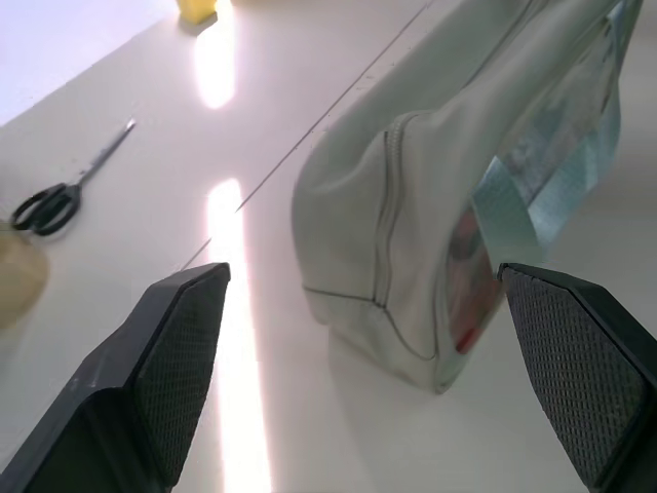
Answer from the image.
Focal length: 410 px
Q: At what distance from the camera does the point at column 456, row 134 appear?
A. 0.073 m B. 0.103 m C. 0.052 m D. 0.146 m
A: D
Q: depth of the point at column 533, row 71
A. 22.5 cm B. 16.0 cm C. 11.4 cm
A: B
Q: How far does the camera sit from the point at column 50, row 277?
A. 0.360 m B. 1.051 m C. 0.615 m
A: A
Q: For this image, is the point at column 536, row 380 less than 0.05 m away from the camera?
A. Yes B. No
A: B
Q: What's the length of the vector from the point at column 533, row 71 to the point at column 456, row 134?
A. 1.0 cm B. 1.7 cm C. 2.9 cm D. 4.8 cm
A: D
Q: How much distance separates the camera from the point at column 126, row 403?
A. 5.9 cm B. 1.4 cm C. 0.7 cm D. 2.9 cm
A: A
